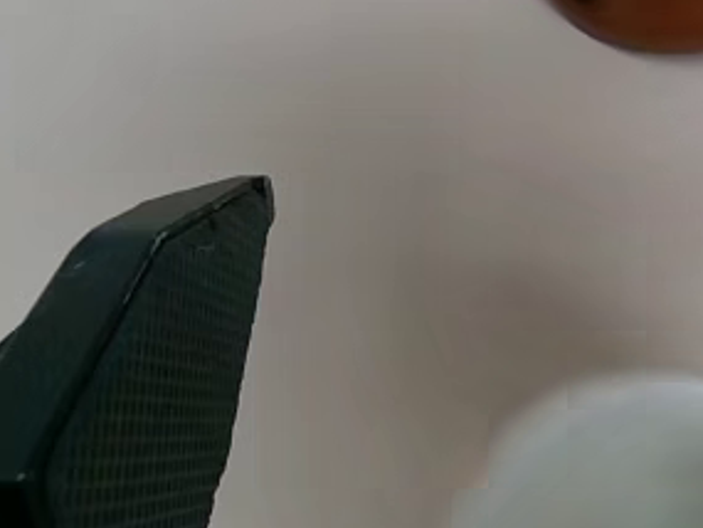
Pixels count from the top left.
(1) How far does the spot at pixel [161, 378] sit from the spot at pixel [546, 72]?
[A] 89 centimeters
[B] 178 centimeters
[C] 45 centimeters
[D] 22 centimeters
Solution: D
(2) The spot at pixel [127, 245] is how far from the spot at pixel [561, 8]?
[A] 11 centimeters
[B] 23 centimeters
Solution: B
(3) Between the spot at pixel [127, 245] and the spot at pixel [546, 72], what's closest to the camera?
[A] the spot at pixel [546, 72]
[B] the spot at pixel [127, 245]
Solution: B
(4) depth check: the spot at pixel [186, 275] vs the spot at pixel [561, 8], which is farther
[A] the spot at pixel [186, 275]
[B] the spot at pixel [561, 8]
Solution: B
